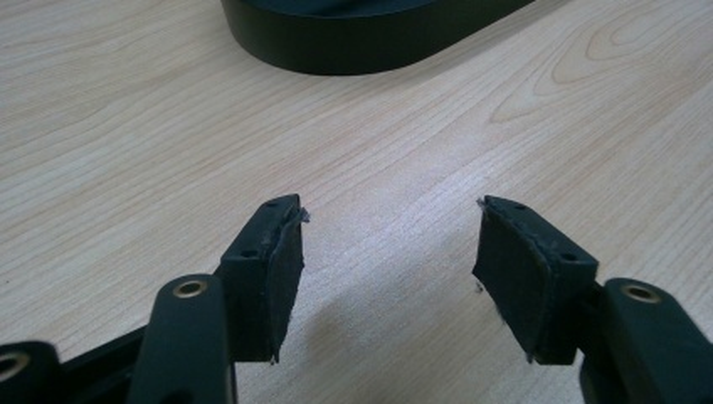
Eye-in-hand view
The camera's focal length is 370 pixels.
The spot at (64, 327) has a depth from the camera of 12 cm.
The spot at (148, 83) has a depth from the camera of 19 cm.
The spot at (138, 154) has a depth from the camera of 16 cm.
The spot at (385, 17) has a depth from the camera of 17 cm.
